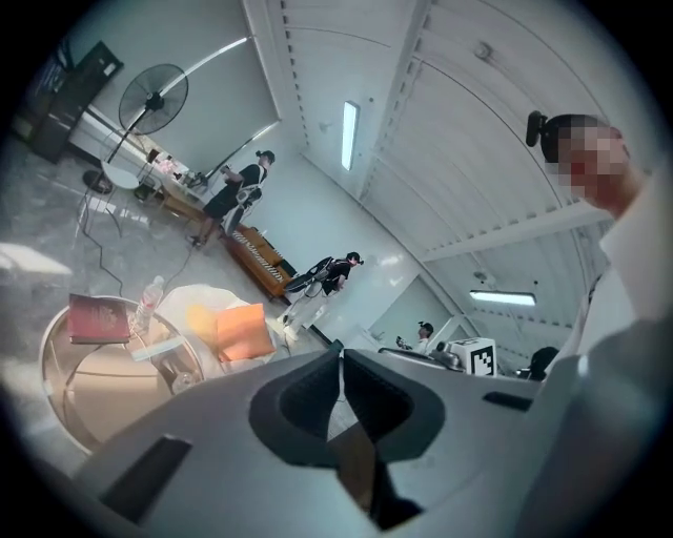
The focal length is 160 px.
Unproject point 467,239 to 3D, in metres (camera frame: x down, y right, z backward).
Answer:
(-0.428, 1.826, -1.879)

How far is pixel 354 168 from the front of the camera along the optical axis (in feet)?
8.939

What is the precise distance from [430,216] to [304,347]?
2886 millimetres

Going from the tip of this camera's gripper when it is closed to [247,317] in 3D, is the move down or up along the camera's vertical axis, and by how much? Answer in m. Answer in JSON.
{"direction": "down", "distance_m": 0.339}

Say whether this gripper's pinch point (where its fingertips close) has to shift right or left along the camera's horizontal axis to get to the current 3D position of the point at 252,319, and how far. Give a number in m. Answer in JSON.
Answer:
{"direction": "left", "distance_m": 0.691}

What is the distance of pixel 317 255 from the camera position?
3300mm

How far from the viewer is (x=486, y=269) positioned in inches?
73.10

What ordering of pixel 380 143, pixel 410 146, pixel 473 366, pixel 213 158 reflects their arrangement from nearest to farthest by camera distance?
pixel 473 366 → pixel 410 146 → pixel 380 143 → pixel 213 158

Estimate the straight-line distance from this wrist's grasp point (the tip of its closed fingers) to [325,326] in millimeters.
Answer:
3286

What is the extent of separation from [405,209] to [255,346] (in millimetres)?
2913

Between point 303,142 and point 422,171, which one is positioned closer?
point 422,171

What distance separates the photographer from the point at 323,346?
2933 millimetres

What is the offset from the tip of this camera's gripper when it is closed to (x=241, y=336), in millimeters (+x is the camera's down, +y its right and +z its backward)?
(424, -692, -860)

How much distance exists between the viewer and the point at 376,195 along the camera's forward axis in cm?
298.1

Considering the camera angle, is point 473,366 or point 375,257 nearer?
point 473,366

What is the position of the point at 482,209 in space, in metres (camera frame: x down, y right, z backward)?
(-0.701, 1.683, -1.428)

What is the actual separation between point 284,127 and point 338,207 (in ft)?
6.917

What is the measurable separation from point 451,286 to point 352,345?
2.456 m

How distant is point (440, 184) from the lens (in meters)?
1.689

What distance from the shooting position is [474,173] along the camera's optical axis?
1.213m

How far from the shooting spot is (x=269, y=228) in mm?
3300

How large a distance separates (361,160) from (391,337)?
353.0cm

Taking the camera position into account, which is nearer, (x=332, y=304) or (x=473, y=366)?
(x=473, y=366)

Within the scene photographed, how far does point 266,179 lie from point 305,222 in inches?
61.07

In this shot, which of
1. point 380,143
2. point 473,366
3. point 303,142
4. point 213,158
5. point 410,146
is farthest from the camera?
point 303,142

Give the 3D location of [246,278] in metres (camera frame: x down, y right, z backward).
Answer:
(0.176, -1.635, -2.599)

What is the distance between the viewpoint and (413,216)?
2602 mm
